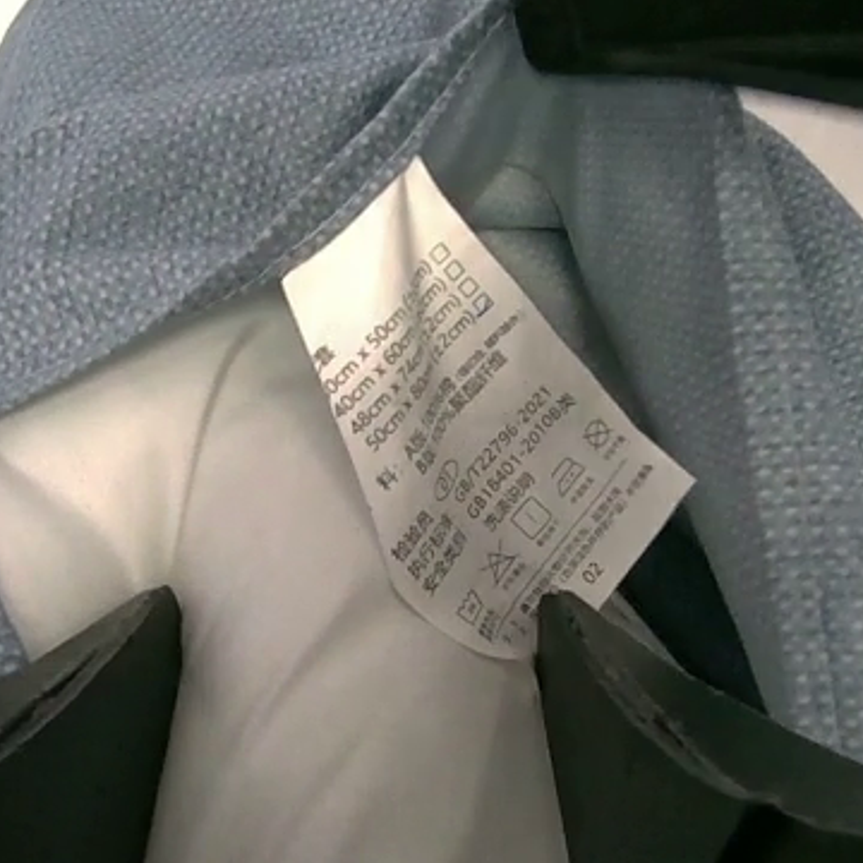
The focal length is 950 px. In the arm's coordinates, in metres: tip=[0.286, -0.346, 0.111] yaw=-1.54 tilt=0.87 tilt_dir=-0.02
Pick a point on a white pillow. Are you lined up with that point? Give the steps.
White pillow: at (327, 801)
Spot straight below the gripper: (378, 606)
Offset right in the picture ≈ -0.008 m
Offset up in the picture ≈ -0.026 m
Picture right, in the arm's axes = (cos(yaw), sin(yaw)) = (cos(-1.54), sin(-1.54)) = (0.031, -1.000)
Picture up, in the arm's axes = (-sin(yaw), cos(yaw)) = (1.000, 0.031)
Move = offset right × picture right + offset up × picture up = -0.008 × (0.031, -1.000) + (-0.026) × (1.000, 0.031) = (-0.026, 0.007) m
Goal = tip + move = (0.286, -0.346) + (-0.026, 0.007) = (0.260, -0.339) m
Distance to move = √((-0.026)² + 0.007²) = 0.027 m
Lined up (within 0.02 m)? 0.027 ≥ 0.02, so no
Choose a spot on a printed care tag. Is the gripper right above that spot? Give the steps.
Printed care tag: at (471, 478)
Spot straight below the gripper: (378, 606)
Offset right in the picture ≈ 0.014 m
Offset up in the picture ≈ 0.021 m
Picture right, in the arm's axes = (cos(yaw), sin(yaw)) = (cos(-1.54), sin(-1.54)) = (0.031, -1.000)
Picture up, in the arm's axes = (-sin(yaw), cos(yaw)) = (1.000, 0.031)
Move = offset right × picture right + offset up × picture up = 0.014 × (0.031, -1.000) + 0.021 × (1.000, 0.031) = (0.021, -0.013) m
Goal = tip + move = (0.286, -0.346) + (0.021, -0.013) = (0.307, -0.359) m
Distance to move = √(0.021² + (-0.013)²) = 0.025 m
Lined up (within 0.02 m)? 0.025 ≥ 0.02, so no
